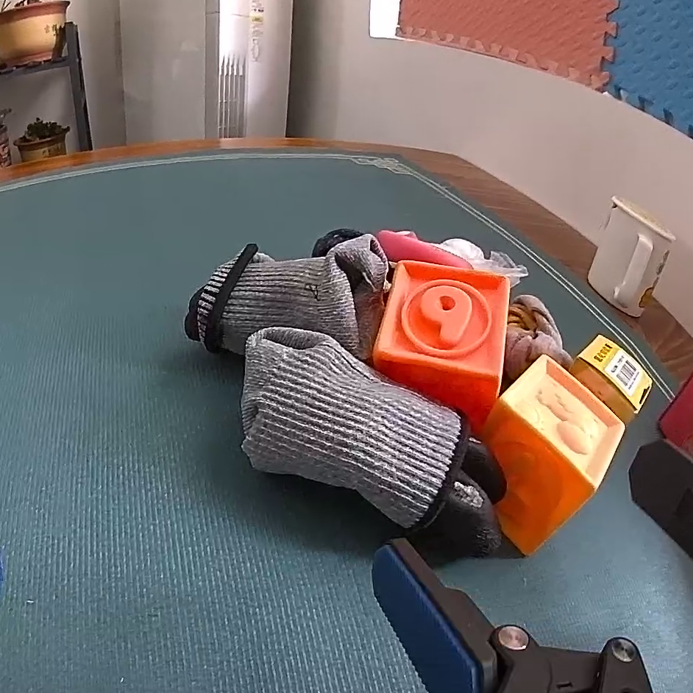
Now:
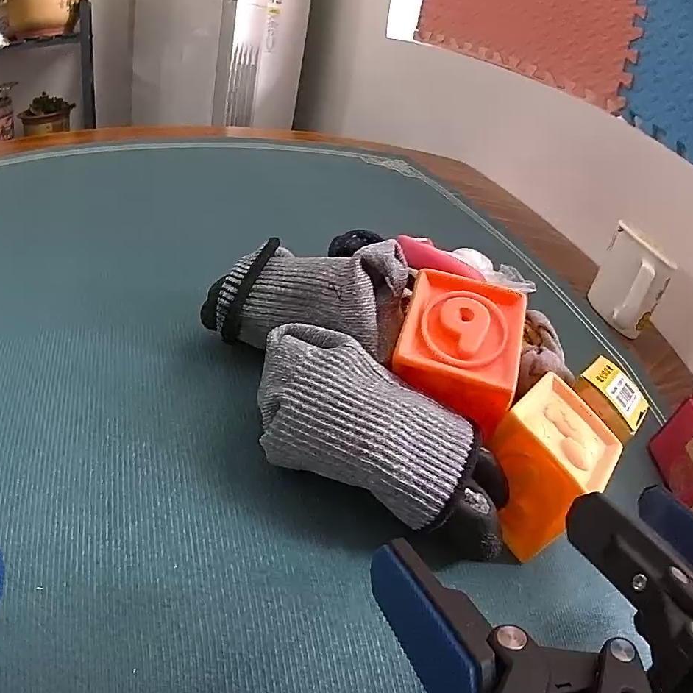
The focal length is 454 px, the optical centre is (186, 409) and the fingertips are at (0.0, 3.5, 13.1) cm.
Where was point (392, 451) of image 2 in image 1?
[373, 448]
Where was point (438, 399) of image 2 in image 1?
[422, 392]
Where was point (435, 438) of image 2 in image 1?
[419, 432]
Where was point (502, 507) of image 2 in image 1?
[498, 498]
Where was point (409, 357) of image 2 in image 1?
[389, 351]
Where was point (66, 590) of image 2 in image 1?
[55, 602]
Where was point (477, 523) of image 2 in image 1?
[471, 517]
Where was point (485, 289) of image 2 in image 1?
[465, 275]
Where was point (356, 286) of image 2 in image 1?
[332, 284]
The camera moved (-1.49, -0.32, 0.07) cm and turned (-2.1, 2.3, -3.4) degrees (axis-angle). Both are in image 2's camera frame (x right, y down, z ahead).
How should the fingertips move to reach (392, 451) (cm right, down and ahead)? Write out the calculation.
Same point in image 1: (373, 448)
Lens distortion: too large to triangulate
Estimated depth ≈ 14.6 cm
Right of the camera ≈ 7.2 cm
Down from the camera ≈ 1.4 cm
Offset = (right, down, depth) - fingertips = (7.2, 1.4, 14.6) - (0.0, 3.5, 13.1) = (7.2, -2.1, 1.5) cm
Between the fingers? no
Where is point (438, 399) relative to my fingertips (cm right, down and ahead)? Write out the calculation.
Same point in image 1: (422, 392)
Lens distortion: too large to triangulate
Estimated depth ≈ 16.1 cm
Right of the camera ≈ 10.0 cm
Down from the camera ≈ -0.4 cm
Offset = (right, down, depth) - fingertips = (10.0, -0.4, 16.1) - (0.0, 3.5, 13.1) = (10.0, -3.9, 3.0) cm
Between the fingers? no
